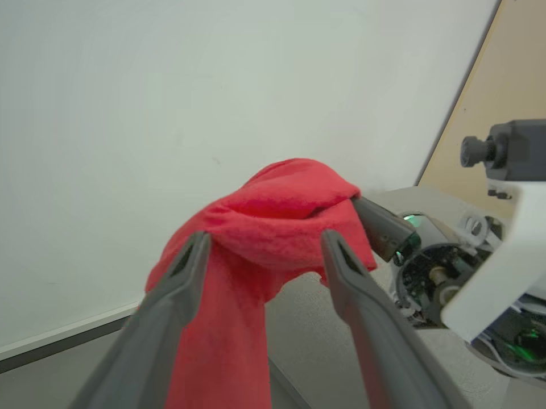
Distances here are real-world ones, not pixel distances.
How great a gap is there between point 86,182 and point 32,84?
0.555 ft

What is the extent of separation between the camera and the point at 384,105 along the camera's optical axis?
1.035 meters

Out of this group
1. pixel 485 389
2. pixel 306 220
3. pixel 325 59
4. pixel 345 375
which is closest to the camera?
pixel 306 220

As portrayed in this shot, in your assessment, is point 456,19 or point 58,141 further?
point 456,19

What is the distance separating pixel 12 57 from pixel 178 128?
0.870 ft

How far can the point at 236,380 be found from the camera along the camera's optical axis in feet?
0.399

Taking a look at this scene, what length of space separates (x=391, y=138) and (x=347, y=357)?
952 mm

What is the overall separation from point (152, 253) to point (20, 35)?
462mm

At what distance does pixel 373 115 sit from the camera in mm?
1014

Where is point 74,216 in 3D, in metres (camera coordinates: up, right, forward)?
(-0.022, -0.358, 0.476)

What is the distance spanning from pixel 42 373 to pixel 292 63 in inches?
34.05

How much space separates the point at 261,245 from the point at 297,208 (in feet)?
0.091

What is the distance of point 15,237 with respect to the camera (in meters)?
0.424

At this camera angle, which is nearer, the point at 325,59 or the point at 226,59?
the point at 226,59

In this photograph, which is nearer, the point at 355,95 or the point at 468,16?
the point at 355,95

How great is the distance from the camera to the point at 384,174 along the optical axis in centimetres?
129.4

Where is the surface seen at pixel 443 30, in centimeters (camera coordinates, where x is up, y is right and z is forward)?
(68.3, 66.9, 108.6)

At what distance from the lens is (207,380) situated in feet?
0.384

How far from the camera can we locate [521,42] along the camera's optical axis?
106.6 centimetres

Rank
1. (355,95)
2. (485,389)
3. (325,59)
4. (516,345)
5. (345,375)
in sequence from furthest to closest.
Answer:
(355,95), (325,59), (345,375), (485,389), (516,345)

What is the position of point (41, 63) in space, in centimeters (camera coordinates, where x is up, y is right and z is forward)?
(19.6, -32.2, 35.2)

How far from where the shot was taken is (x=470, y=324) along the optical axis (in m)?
0.125

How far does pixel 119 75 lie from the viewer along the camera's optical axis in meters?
0.426
